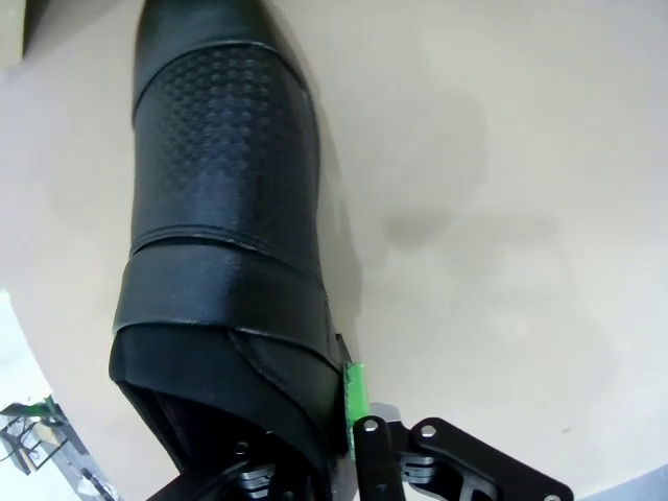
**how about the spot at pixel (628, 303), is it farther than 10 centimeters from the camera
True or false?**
True.

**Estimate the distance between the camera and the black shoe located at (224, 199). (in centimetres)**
9.7

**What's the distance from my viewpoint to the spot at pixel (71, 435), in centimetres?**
174.7

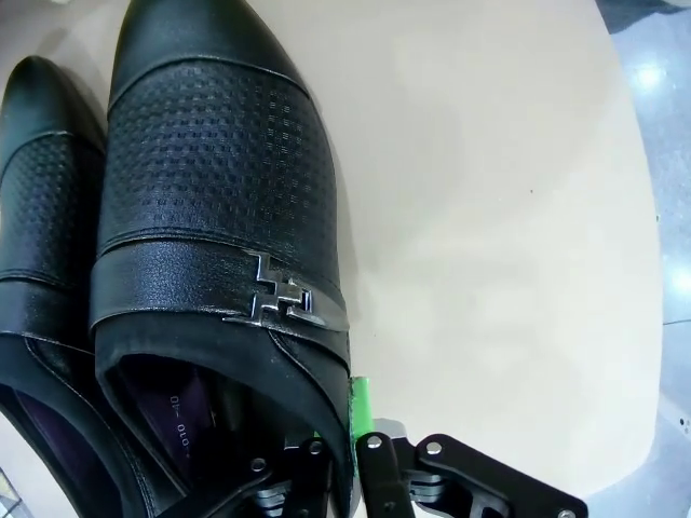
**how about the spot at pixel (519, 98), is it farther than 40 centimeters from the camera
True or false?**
False.

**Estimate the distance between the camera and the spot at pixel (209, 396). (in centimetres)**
12.2

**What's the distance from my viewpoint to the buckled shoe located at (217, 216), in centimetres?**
10.1

